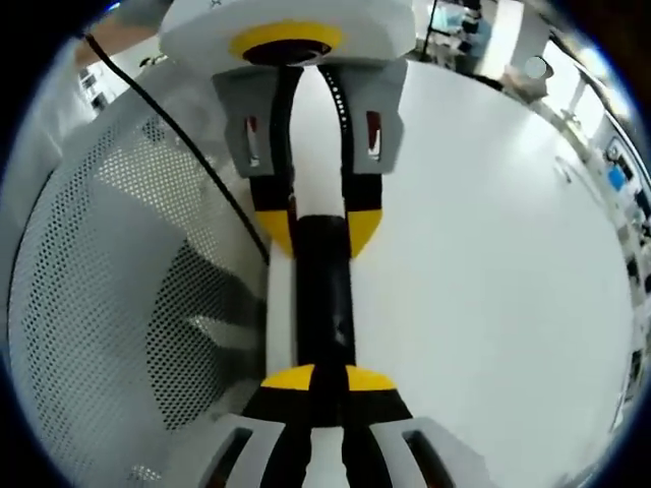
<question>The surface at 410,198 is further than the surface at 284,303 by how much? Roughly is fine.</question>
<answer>4 centimetres</answer>
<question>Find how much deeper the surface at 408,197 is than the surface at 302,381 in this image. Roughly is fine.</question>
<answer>10 centimetres</answer>
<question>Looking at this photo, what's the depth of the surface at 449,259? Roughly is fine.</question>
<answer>17 centimetres</answer>
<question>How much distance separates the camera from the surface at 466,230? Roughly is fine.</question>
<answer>18 centimetres</answer>
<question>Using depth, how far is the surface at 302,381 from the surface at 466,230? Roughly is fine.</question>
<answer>19 centimetres</answer>
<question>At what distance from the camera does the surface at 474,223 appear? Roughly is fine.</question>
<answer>18 centimetres</answer>
